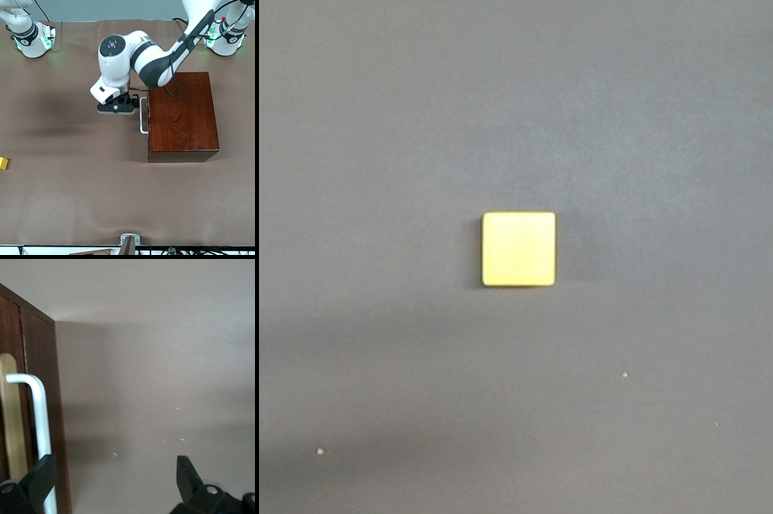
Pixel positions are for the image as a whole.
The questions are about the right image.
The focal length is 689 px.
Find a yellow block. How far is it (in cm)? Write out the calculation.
Position in the image: (520, 250)
Opposite edges: (518, 212), (518, 288)
Size in the image = 288 - 212 = 76 px
Physical size ≈ 5.2 cm
Depth = focal length * physical size / size in the image = 689 * 5.2 / 76 = 47.1 cm
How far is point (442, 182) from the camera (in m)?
0.511
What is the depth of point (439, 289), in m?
0.524
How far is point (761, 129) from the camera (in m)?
0.499
